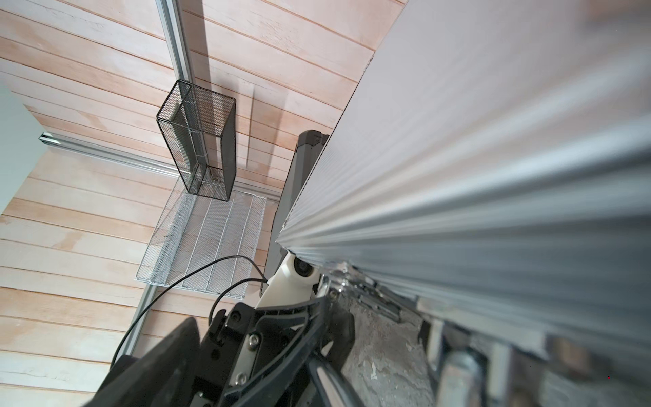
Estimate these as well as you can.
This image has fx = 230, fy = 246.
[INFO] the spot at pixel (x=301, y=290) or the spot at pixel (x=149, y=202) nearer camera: The spot at pixel (x=301, y=290).
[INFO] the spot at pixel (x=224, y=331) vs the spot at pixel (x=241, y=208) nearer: The spot at pixel (x=224, y=331).
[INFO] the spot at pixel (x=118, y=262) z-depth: 74.3 centimetres.
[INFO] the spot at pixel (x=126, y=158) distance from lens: 83.6 centimetres.
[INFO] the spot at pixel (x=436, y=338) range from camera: 8.7 centimetres.
